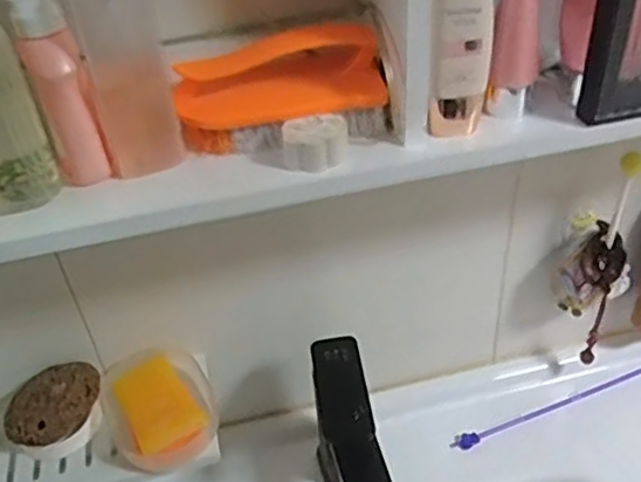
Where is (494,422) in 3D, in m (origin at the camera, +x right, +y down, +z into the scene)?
(0.185, 0.194, 0.731)

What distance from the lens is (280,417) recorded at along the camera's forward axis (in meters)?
0.732

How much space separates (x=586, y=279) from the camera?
650 mm

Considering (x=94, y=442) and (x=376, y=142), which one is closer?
(x=376, y=142)

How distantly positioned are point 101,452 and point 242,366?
0.478ft

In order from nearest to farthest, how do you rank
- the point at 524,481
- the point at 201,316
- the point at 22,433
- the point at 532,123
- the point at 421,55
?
the point at 421,55
the point at 532,123
the point at 22,433
the point at 201,316
the point at 524,481

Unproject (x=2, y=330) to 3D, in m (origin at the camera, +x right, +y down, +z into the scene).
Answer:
(-0.267, 0.075, 0.576)

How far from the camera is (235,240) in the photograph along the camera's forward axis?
0.628 m

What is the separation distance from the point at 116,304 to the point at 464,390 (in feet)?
1.282

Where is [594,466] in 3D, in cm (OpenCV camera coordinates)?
(27.6, 22.6, 68.9)

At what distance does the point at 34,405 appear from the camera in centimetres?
57.0

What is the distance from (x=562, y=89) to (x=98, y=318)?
0.424m

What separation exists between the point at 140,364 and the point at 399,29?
395mm

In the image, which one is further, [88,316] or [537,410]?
[537,410]

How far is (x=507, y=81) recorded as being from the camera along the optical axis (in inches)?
18.22

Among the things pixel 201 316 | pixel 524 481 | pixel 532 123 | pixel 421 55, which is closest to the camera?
pixel 421 55

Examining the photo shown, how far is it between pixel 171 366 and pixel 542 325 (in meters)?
0.397

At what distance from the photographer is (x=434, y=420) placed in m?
0.729

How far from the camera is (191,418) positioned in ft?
1.878

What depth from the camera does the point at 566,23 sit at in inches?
18.29

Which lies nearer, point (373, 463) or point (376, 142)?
point (376, 142)

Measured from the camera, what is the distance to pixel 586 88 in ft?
1.483

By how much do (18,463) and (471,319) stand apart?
48.1cm
